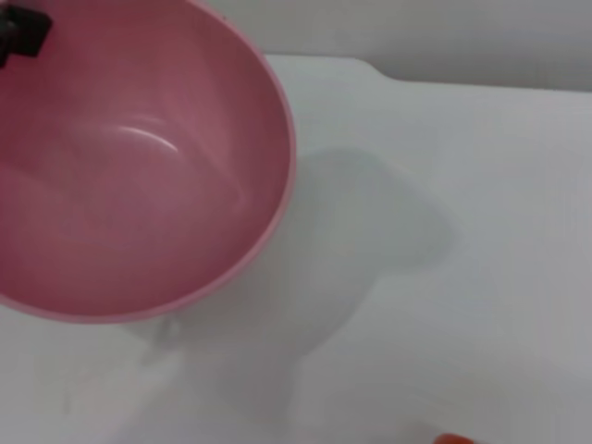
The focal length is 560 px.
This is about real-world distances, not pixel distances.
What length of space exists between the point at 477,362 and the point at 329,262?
98 millimetres

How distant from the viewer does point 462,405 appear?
267mm

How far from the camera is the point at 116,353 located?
32.3cm

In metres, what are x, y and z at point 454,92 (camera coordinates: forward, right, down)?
(0.385, 0.104, -0.089)

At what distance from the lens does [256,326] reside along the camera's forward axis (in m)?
0.32

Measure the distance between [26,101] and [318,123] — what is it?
19.2 cm

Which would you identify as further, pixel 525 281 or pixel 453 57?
pixel 453 57

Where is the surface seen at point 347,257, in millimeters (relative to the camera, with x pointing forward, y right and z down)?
(328, 26, 20)

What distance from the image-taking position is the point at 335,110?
0.41 m

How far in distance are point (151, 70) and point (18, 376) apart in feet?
0.63

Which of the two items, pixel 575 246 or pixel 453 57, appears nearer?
pixel 575 246

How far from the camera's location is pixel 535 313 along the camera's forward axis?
11.18 inches

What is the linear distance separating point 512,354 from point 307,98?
0.24 m

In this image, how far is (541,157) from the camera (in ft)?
1.10

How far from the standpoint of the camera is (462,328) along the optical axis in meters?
0.29

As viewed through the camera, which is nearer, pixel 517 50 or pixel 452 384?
pixel 452 384

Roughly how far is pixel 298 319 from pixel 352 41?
0.746 ft

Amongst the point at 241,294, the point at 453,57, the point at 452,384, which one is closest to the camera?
the point at 452,384

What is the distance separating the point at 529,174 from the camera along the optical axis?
0.33 meters

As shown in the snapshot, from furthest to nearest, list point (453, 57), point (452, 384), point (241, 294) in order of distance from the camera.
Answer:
point (453, 57)
point (241, 294)
point (452, 384)

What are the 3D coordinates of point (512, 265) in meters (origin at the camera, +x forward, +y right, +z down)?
(0.302, 0.113, 0.022)

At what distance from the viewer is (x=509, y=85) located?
39.5cm

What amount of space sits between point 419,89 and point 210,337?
0.22m
